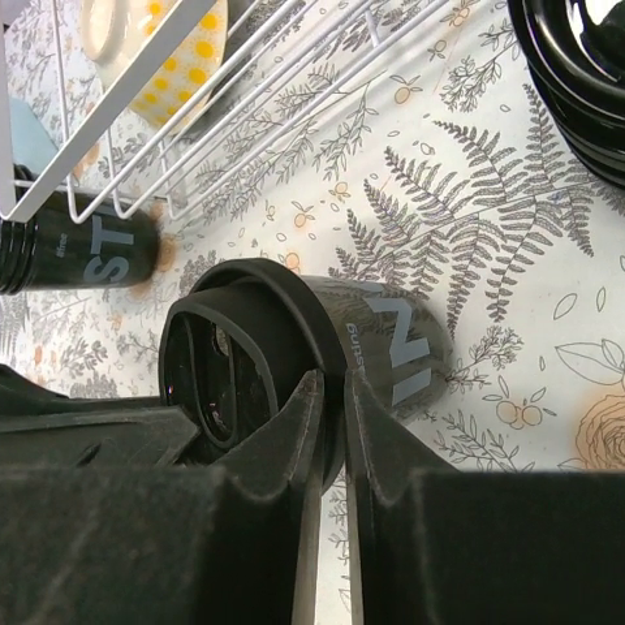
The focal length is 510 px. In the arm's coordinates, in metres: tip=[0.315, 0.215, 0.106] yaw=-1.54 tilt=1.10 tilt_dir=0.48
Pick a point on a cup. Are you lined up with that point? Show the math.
Cup: pixel (46, 253)
Going straight down, the gripper lands at: (335, 383)
Offset right in the picture: about -0.254 m
Offset up in the picture: about 0.072 m
Picture right, in the arm's axes = (cos(yaw), sin(yaw)) = (cos(-1.54), sin(-1.54)) = (0.031, -1.000)
Picture up, in the arm's axes = (-sin(yaw), cos(yaw)) = (1.000, 0.031)
Move = offset right * picture right + offset up * picture up = -0.254 * (0.031, -1.000) + 0.072 * (1.000, 0.031) = (0.064, 0.256) m
Goal = tip + move = (0.315, 0.215) + (0.064, 0.256) = (0.379, 0.471) m
Length of the move = sqrt(0.064^2 + 0.256^2) = 0.264 m
Lined up (within 0.02 m)? 0.264 >= 0.02, so no
